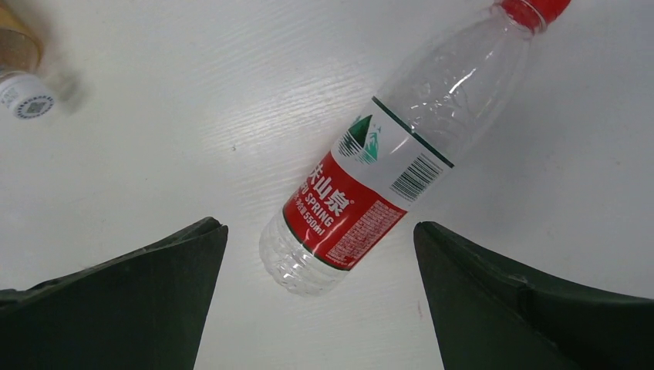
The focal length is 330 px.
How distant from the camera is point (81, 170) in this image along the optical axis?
29.1 cm

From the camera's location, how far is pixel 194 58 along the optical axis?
0.25 metres

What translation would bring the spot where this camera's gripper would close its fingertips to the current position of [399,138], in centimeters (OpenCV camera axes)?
(4.1, -4.2, 2.4)

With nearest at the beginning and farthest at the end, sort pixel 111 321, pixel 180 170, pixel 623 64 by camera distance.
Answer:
pixel 111 321, pixel 623 64, pixel 180 170

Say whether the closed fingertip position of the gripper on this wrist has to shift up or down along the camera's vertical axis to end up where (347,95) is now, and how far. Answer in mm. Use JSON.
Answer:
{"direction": "up", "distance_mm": 80}

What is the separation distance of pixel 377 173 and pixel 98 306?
13.8 cm

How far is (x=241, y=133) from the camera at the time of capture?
25.6 centimetres

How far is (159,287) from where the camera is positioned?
0.297 ft

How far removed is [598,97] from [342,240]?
185mm

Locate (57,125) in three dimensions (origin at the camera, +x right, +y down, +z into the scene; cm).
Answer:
(-23.1, -5.0, 28.4)

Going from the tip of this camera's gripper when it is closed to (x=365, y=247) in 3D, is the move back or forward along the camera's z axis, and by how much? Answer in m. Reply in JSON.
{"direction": "forward", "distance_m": 0.052}

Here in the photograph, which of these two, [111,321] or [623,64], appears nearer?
[111,321]

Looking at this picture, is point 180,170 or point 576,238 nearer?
point 576,238

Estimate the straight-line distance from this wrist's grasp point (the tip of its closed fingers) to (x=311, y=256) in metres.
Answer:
0.06

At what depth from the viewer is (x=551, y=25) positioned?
20.3 cm

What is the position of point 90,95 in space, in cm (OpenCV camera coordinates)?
(-19.3, -7.3, 27.1)

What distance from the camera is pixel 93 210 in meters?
0.30

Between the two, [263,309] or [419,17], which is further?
[263,309]

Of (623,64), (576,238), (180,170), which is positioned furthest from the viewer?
(180,170)

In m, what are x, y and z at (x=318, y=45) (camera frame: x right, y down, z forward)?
(-0.004, -0.095, 0.230)

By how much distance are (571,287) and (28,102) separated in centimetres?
32.4

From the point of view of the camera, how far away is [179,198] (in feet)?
0.92

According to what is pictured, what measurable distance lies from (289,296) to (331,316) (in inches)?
1.53

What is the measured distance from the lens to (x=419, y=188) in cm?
18.3

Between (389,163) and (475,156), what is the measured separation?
0.286 ft

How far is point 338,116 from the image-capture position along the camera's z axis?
0.784ft
